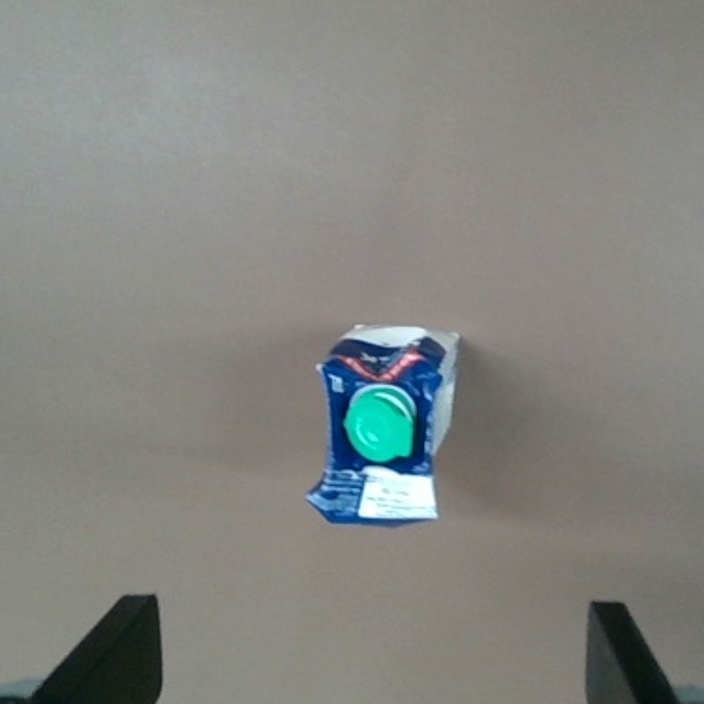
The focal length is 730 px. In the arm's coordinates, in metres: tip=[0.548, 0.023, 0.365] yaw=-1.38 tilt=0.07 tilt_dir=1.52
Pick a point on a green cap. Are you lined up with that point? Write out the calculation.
Green cap: pixel (380, 417)
Going straight down, the gripper lands at: (427, 443)
Offset right in the image ≈ -0.022 m
Offset up in the image ≈ 0.014 m
Image right, in the arm's axes = (cos(yaw), sin(yaw)) = (cos(-1.38), sin(-1.38)) = (0.190, -0.982)
Image up, in the arm's axes = (-sin(yaw), cos(yaw)) = (0.982, 0.190)
Move = offset right × image right + offset up × image up = -0.022 × (0.190, -0.982) + 0.014 × (0.982, 0.190) = (0.010, 0.024) m
Target = tip + move = (0.548, 0.023) + (0.010, 0.024) = (0.558, 0.047) m
Length of the move = √(0.010² + 0.024²) = 0.026 m
Lined up (within 0.02 m)? 0.026 ≥ 0.02, so no
